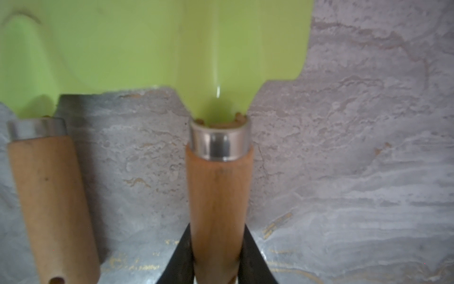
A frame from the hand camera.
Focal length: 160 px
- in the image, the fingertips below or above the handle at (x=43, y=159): Below
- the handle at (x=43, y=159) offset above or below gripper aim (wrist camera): 49 mm up
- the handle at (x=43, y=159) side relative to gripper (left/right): Left
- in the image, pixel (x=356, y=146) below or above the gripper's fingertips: Above
